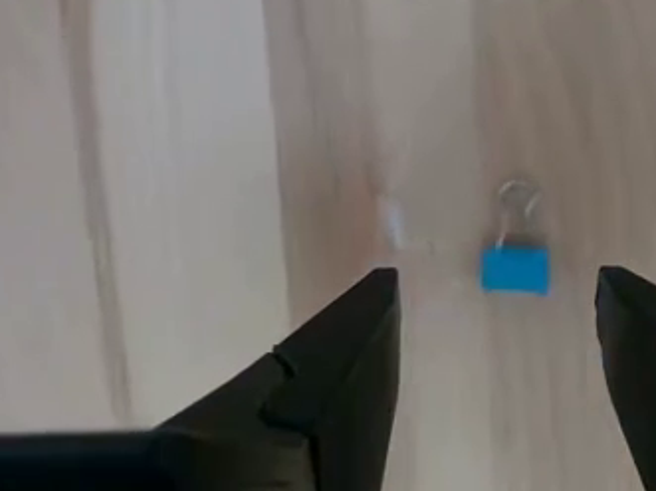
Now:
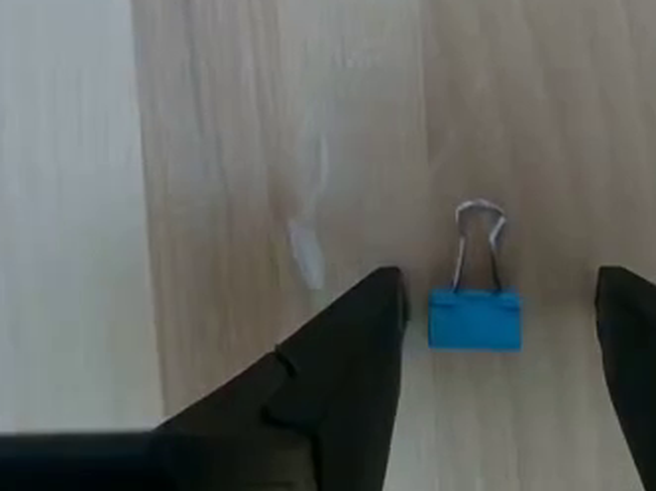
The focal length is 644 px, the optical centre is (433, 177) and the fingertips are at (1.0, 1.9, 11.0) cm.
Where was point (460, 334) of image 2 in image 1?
[505, 280]
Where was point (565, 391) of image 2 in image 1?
[584, 324]
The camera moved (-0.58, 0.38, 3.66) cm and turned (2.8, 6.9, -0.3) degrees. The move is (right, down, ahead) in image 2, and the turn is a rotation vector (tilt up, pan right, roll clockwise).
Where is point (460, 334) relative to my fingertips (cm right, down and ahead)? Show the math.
In image 1: (505, 280)
Lens distortion: small
Corrected for the turn = (505, 280) rotated by (-2.8, -6.9, 0.3) degrees = (427, 312)
Parallax in x = 427 - 460 = -33 px
Pixels from centre = 427 - 433 = -6 px
Depth = (focal length × move right - pixels from centre × move ahead) / parallax = (644 × (-0.58) - (-6) × 3.66) / (-33) = (-373.52 - (-21.96)) / (-33) = -351.56 / (-33) = 10.7 cm
Right of the camera = (x - centre x) × depth / focal length = (460 - 433) × 10.7 / 644 = 0.4 cm
Down from the camera = (y - centre y) × depth / focal length = (334 - 177) × 10.7 / 644 = 2.6 cm
From the fingertips = (right, down, depth) - fingertips = (0.4, 2.6, 10.7) - (1.0, 1.9, 11.0) = (-0.6, 0.7, -0.3) cm
Would the fingertips close on that exact spot? yes
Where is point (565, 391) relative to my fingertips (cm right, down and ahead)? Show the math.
In image 1: (584, 324)
Lens distortion: small
Corrected for the turn = (584, 324) rotated by (-2.8, -6.9, 0.3) degrees = (505, 355)
Parallax in x = 505 - 565 = -60 px
Pixels from centre = 505 - 433 = 72 px
Depth = (focal length × move right - pixels from centre × move ahead) / parallax = (644 × (-0.58) - 72 × 3.66) / (-60) = (-373.52 - 263.52) / (-60) = -637.04 / (-60) = 10.6 cm
Right of the camera = (x - centre x) × depth / focal length = (565 - 433) × 10.6 / 644 = 2.2 cm
Down from the camera = (y - centre y) × depth / focal length = (391 - 177) × 10.6 / 644 = 3.5 cm
From the fingertips = (right, down, depth) - fingertips = (2.2, 3.5, 10.6) - (1.0, 1.9, 11.0) = (1.2, 1.6, -0.4) cm
Would the fingertips close on that exact spot? maybe
